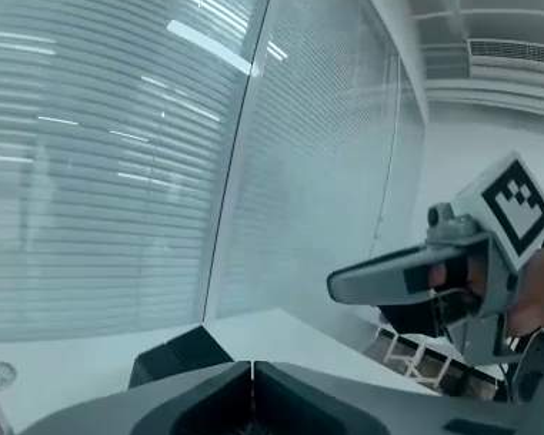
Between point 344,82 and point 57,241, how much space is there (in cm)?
104.8

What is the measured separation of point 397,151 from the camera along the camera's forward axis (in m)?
1.384

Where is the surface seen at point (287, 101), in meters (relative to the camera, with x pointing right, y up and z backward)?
(0.050, 0.339, -0.618)

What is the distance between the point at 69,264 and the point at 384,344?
2.748 meters

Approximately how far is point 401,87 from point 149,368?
1.919 m

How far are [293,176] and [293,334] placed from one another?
18.28 inches

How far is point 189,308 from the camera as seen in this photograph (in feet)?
1.580

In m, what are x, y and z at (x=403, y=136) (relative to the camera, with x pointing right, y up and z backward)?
(0.931, 0.600, -1.442)

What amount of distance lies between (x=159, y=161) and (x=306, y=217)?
1.645 ft

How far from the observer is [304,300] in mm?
836

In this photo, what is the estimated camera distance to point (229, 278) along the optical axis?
0.548m

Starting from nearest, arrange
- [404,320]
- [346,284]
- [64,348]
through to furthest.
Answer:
[346,284] < [404,320] < [64,348]

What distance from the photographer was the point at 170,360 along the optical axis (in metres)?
0.203

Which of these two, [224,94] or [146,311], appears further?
[224,94]

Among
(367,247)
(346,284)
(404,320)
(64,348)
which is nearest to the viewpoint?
(346,284)

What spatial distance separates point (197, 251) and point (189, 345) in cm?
27.1

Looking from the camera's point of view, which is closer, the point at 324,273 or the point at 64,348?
the point at 64,348

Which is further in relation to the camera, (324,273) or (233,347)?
(324,273)

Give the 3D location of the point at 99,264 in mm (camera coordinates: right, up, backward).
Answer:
(-328, -78, -327)

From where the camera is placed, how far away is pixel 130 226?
37.1 centimetres

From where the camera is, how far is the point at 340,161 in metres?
0.864

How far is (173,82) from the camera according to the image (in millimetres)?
397

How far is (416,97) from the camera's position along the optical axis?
1.644 m
